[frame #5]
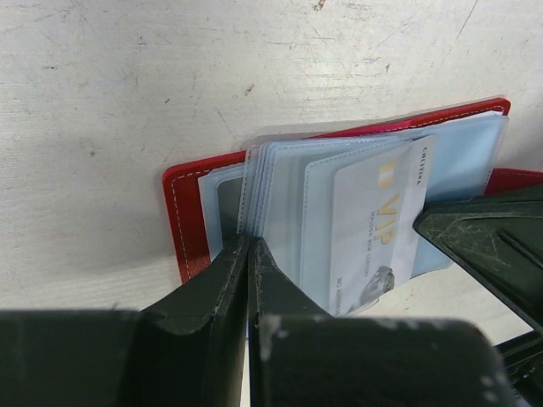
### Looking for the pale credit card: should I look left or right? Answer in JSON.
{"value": "right"}

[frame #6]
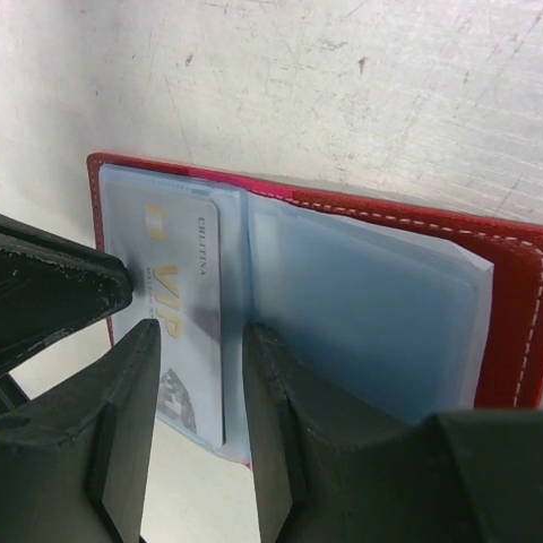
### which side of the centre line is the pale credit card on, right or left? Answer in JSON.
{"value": "left"}

